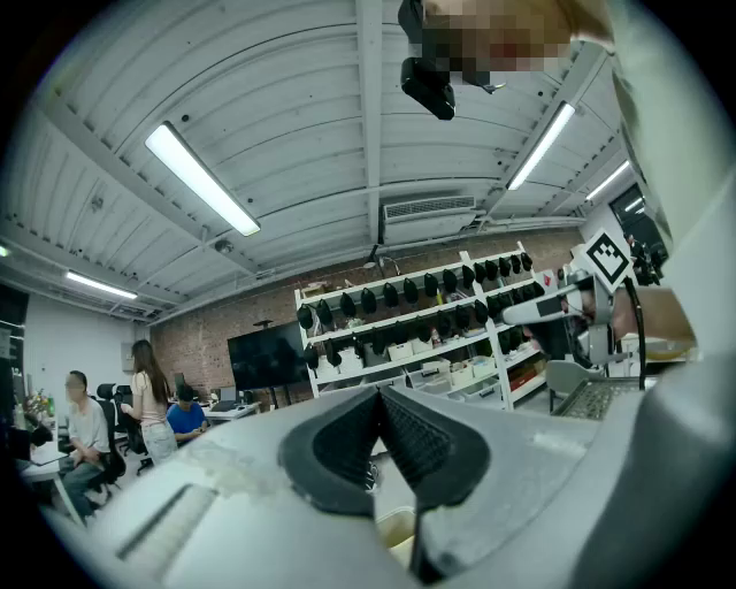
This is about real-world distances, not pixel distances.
**How much is the distance from the spot at pixel <428, 391> to the spot at pixel <421, 410>?**
1.72 m

**Which is farther away in this picture, the spot at pixel <445, 204> or the spot at pixel <421, 410>?**
That's the spot at pixel <445, 204>.

**Report the point-to-point distance between the spot at pixel <430, 412> and the spot at pixel <445, 204>.**
approx 2.39 m

**How far do you reckon the spot at pixel <222, 242> is from the spot at pixel <271, 231>?**
Roughly 0.71 m in a straight line.

**Are the camera and the spot at pixel <428, 391> more than 3 m apart? Write 1 for yes and 0 for no.**
0

**What depth would a depth sensor at the camera report for the spot at pixel <354, 275>?**
The camera is 2.52 m from the spot at pixel <354, 275>.

**What's the depth of the spot at pixel <271, 231> in this frame?**
The camera is 2.00 m from the spot at pixel <271, 231>.

**I need to know if the spot at pixel <430, 412> is closer than 0.17 m to the camera. Write 1 for yes and 0 for no.**
1

